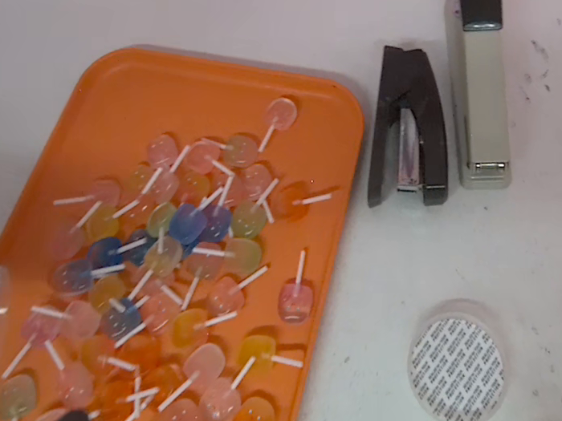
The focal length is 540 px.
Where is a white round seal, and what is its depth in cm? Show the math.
Position in the image: (455, 359)
Edge pixels: (415, 342), (502, 394)
Span in pixels = √((502 − 415)² + (394 − 342)²) = 101 px
Actual span ≈ 5.4 cm
Distance from the camera = focal length × actual span / span in pixels = 540 × 5.4 / 101 = 28.9 cm
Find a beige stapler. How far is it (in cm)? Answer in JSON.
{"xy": [478, 86], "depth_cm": 33.8}
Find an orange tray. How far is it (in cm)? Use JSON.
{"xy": [151, 86], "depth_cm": 41.1}
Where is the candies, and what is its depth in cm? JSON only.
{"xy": [157, 317], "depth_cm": 33.1}
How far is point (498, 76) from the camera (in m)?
0.34
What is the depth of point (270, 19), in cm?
43.2
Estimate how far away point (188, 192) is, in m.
0.37
